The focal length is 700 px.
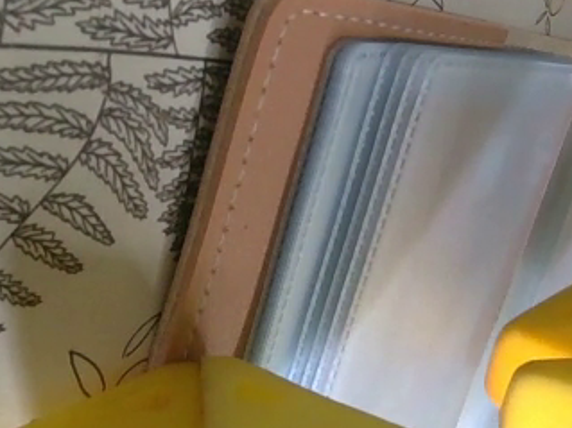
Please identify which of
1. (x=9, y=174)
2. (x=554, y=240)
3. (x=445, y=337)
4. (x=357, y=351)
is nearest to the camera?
(x=9, y=174)

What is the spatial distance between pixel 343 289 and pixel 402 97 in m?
0.03

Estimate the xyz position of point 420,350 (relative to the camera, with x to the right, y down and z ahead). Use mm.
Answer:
(23, 24, 130)

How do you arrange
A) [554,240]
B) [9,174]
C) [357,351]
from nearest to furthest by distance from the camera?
[9,174] < [357,351] < [554,240]

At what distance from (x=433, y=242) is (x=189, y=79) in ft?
0.18

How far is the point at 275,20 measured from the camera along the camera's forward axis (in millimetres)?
76

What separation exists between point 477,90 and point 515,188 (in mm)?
32

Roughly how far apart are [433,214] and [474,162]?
0.01 m

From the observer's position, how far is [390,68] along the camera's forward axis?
0.288 ft

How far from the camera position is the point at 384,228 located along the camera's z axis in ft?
0.33

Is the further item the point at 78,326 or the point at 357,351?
the point at 357,351

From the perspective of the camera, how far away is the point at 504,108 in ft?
0.37

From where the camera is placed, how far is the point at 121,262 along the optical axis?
0.265 ft

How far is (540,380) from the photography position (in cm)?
11.8

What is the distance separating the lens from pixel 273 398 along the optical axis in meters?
0.08

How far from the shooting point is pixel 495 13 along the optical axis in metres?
0.12

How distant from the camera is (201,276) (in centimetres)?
8.6

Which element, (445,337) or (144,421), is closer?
(144,421)

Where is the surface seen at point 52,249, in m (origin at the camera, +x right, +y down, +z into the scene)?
(-0.025, 0.004, 0.072)

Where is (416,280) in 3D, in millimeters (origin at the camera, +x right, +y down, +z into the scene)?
(20, 10, 116)

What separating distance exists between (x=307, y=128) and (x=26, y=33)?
3.8 cm

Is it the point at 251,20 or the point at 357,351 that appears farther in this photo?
the point at 357,351
